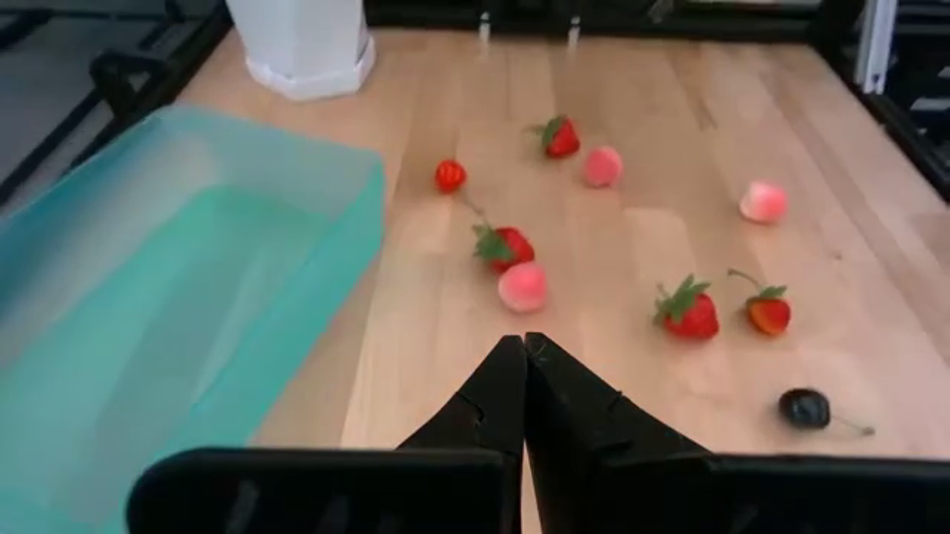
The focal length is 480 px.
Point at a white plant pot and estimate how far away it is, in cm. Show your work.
Position in the image: (305, 36)
Endpoints: (247, 50), (374, 50)
Span in pixels = 374 - 247 = 127 px
Physical span ~ 12.5 cm
Distance from the camera = focal length * physical span / span in pixels = 480 * 12.5 / 127 = 47.2 cm
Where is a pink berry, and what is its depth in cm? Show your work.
Position in the image: (523, 282)
Endpoints: (521, 264), (521, 312)
Span in pixels = 312 - 264 = 48 px
Physical span ~ 3.2 cm
Distance from the camera = focal length * physical span / span in pixels = 480 * 3.2 / 48 = 32.0 cm
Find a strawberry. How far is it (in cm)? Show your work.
Position in the image: (688, 318)
Endpoints: (655, 319), (713, 302)
Span in pixels = sqrt((713 - 655)**2 + (319 - 302)**2) = 60 px
Physical span ~ 3.9 cm
Distance from the camera = focal length * physical span / span in pixels = 480 * 3.9 / 60 = 31.2 cm
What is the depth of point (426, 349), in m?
0.31
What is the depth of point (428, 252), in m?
0.36
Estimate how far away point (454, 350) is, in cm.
30.8
